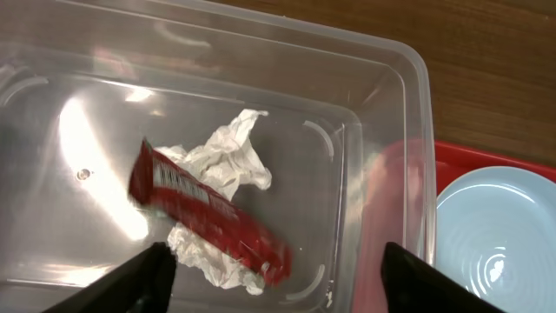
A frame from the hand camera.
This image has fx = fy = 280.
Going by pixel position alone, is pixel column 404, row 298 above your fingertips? no
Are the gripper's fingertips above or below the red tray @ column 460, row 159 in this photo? below
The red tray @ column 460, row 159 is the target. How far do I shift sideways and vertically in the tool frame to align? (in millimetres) right 168, down 42
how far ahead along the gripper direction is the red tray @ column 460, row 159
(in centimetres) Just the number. 15.9
